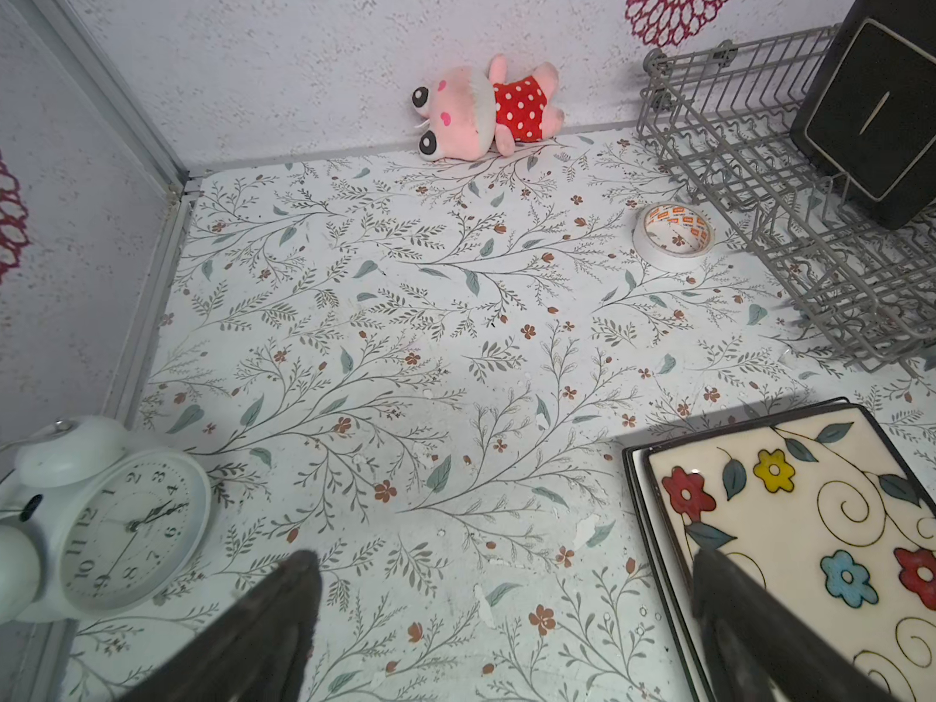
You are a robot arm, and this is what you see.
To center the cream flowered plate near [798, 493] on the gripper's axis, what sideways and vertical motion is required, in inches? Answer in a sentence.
Aligning the claw with the cream flowered plate near [798, 493] in the gripper frame takes 9.5 inches to the right and 6.3 inches down.
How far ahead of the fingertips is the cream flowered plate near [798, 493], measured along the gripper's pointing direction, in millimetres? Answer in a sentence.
Along where the gripper points, the separation between its tips and the cream flowered plate near [798, 493] is 175 millimetres.
